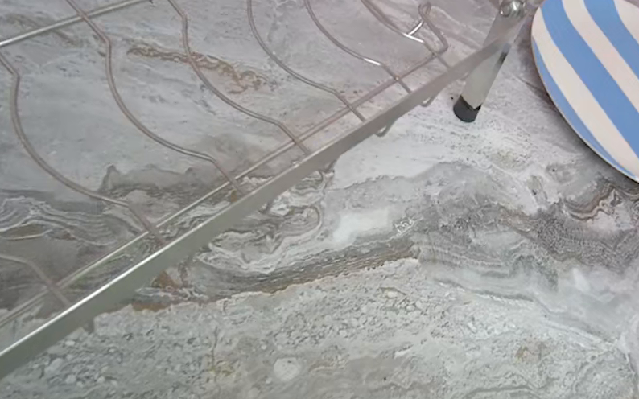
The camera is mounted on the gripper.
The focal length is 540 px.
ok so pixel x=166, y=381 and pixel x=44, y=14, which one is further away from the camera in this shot Pixel x=44, y=14 is deeper.
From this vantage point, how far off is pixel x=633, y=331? Its depth is about 28.4 centimeters.
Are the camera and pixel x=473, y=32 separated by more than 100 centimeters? no
